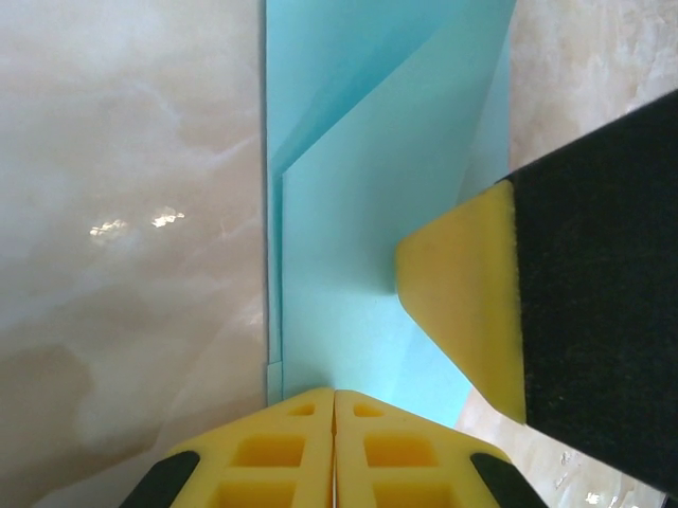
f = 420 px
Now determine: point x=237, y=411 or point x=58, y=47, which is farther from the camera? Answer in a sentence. Point x=237, y=411 is more distant.
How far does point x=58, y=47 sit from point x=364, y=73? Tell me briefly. Approximately 0.063 meters.
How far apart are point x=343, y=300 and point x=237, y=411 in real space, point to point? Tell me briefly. Just about 0.033 meters.
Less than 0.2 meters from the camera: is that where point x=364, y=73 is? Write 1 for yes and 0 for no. 1
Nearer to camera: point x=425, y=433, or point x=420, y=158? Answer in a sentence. That would be point x=425, y=433.
